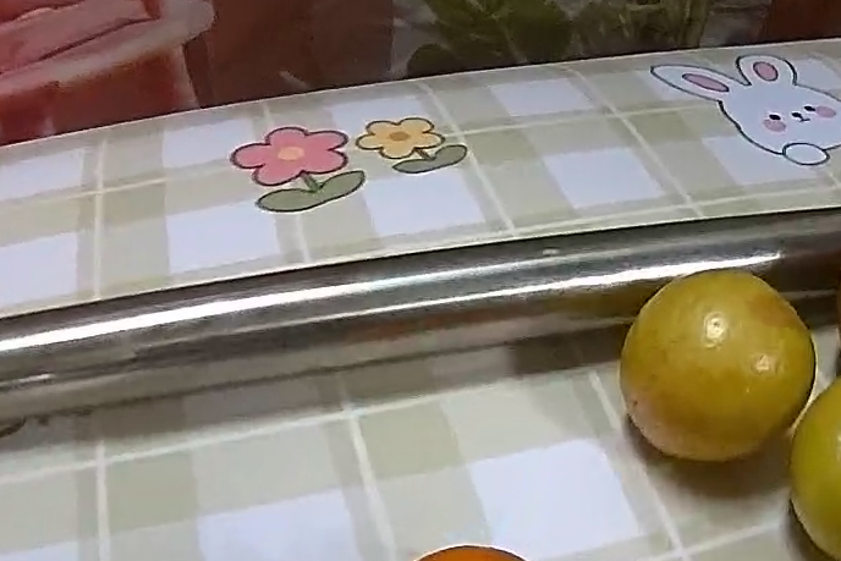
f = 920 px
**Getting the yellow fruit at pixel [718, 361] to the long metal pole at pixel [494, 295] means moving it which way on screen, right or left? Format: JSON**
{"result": "left"}

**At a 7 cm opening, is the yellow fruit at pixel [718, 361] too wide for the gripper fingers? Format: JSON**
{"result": false}

